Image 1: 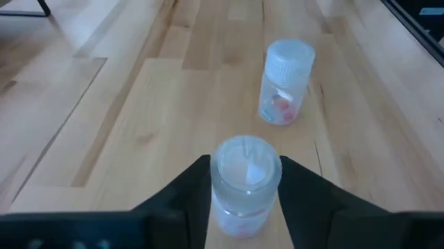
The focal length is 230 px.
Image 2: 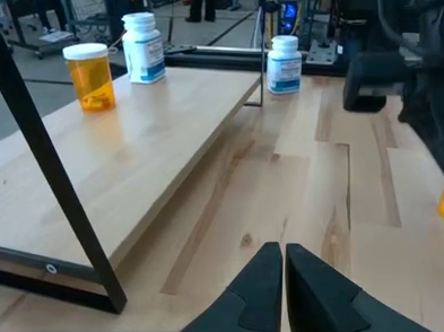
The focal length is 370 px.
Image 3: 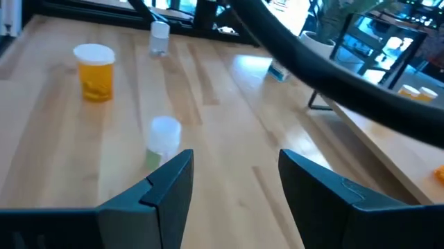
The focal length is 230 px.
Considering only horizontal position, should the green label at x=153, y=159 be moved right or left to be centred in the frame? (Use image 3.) right
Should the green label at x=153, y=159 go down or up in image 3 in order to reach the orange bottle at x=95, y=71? up
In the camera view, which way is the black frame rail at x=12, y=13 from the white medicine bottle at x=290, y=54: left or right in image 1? left
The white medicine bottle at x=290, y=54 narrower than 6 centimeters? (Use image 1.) yes
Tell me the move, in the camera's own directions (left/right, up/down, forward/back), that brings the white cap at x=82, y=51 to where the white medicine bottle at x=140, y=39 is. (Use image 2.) 4.8 centimeters right, 4.7 centimeters up, 7.7 centimeters forward
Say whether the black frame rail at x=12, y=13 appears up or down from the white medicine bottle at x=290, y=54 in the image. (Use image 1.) up
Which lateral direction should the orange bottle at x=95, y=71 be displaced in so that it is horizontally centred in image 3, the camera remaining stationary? right
